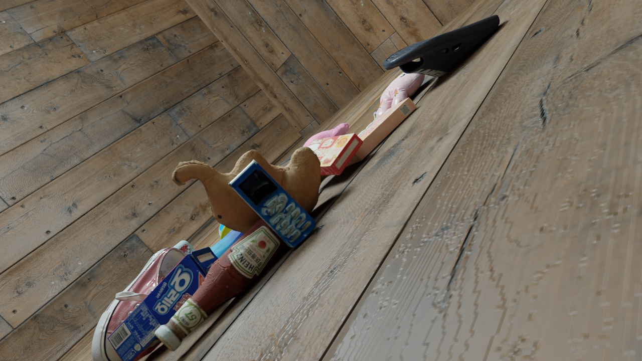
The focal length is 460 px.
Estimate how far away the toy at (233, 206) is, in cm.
67.8
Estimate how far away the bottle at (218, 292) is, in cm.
60.7
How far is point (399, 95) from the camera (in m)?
1.00
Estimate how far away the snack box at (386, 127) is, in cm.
86.0
